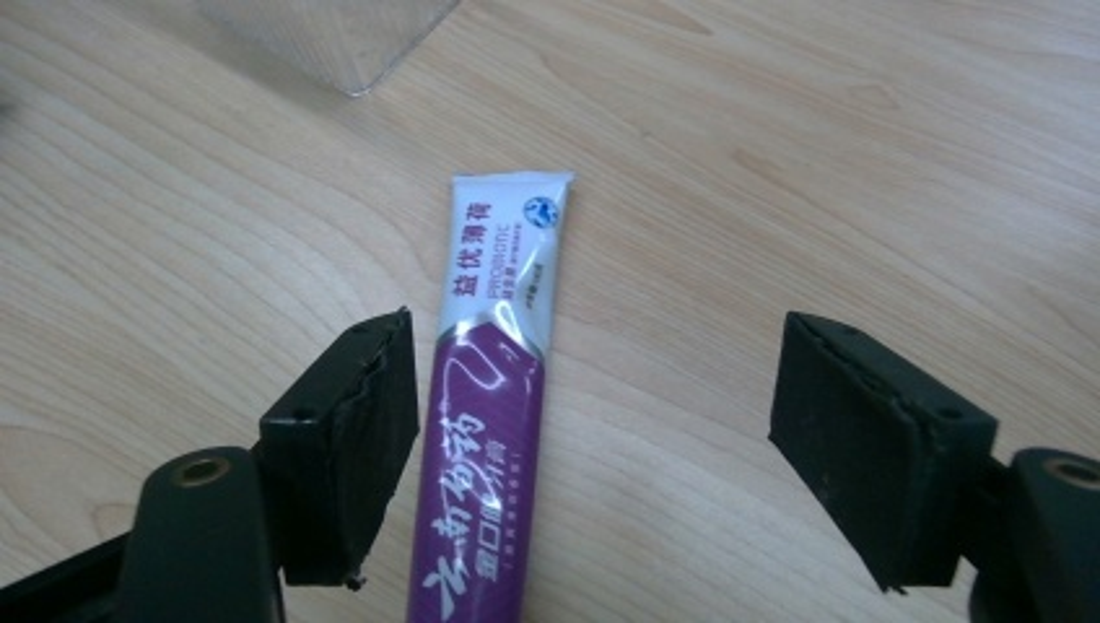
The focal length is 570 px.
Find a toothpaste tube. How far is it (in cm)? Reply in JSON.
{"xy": [486, 429], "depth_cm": 16.5}
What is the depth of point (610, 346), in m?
0.195
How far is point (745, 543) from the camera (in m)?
0.172
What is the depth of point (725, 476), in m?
0.179
